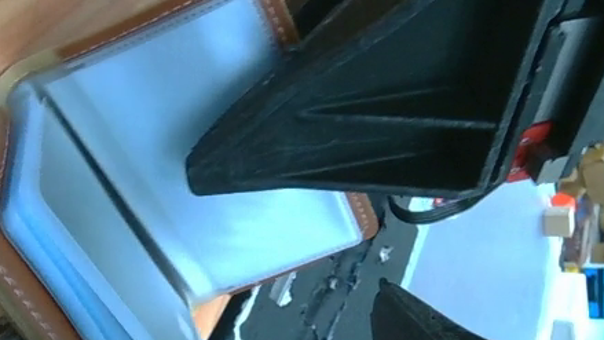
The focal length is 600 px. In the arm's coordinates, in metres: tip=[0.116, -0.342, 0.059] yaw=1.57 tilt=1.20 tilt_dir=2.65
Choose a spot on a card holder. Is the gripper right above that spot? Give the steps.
Card holder: at (50, 333)
Going straight down, the gripper lands at: (93, 286)
Gap right in the picture ≈ -0.055 m
Gap up in the picture ≈ -0.005 m
Picture right, in the arm's axes = (cos(yaw), sin(yaw)) = (cos(1.57), sin(1.57)) = (0.001, 1.000)
Picture up, in the arm's axes = (-sin(yaw), cos(yaw)) = (-1.000, 0.001)
Move = gap right × picture right + gap up × picture up = -0.055 × (0.001, 1.000) + (-0.005) × (-1.000, 0.001) = (0.005, -0.055) m
New position = tip + move = (0.116, -0.342) + (0.005, -0.055) = (0.121, -0.397) m
Length of the move = √(0.005² + (-0.055)²) = 0.055 m
Lined up (within 0.02 m)? 0.055 ≥ 0.02, so no
